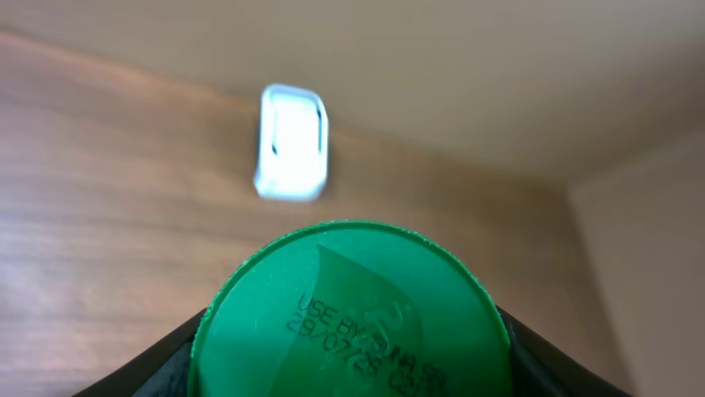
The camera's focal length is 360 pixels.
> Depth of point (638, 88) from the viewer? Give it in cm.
57 centimetres
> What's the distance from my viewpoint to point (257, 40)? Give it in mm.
462 millimetres
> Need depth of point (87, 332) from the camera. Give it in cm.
35 centimetres
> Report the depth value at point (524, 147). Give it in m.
0.71 metres
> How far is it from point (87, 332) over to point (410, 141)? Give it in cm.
55 centimetres
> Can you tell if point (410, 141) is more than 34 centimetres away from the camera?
Yes
